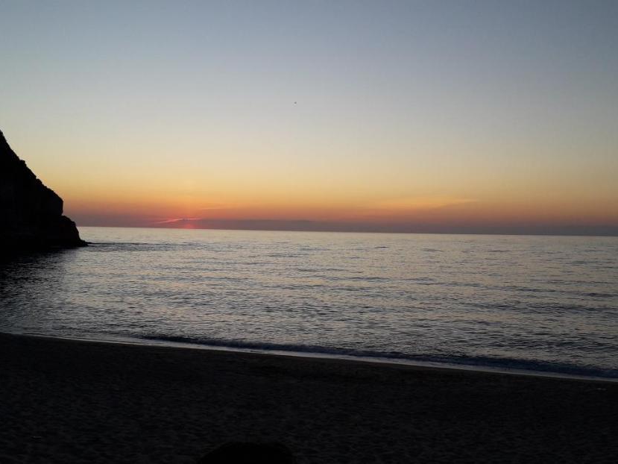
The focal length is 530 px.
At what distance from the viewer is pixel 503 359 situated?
2438 centimetres

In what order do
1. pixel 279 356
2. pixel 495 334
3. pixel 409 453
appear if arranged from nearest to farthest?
pixel 409 453 < pixel 279 356 < pixel 495 334

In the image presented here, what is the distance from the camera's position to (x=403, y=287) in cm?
5754

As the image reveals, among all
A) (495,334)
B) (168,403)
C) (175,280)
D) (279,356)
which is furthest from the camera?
(175,280)

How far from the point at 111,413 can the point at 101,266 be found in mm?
70124

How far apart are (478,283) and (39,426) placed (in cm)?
5574

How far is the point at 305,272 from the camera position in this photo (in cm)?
7691

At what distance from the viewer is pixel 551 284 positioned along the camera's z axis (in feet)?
198

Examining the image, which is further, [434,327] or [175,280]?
[175,280]

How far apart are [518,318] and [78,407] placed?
29.9m

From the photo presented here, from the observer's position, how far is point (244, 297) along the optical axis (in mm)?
47155

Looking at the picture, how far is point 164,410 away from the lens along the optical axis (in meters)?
14.4

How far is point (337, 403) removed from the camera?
15.8 m

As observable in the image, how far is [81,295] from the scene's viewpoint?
45.1m

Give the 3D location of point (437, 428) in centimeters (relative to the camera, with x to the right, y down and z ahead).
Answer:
(337, 512, 1360)

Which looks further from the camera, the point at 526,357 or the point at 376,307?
the point at 376,307

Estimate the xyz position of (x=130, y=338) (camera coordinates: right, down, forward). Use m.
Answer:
(-9.50, 5.71, 28.72)

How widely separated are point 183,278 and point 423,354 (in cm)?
4509

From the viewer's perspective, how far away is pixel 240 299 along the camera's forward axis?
45569 mm

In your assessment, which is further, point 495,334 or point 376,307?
point 376,307

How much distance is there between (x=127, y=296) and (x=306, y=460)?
38.2m

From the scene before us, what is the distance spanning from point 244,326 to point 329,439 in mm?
20947

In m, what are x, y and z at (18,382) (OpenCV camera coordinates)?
(-8.93, 4.64, 16.68)
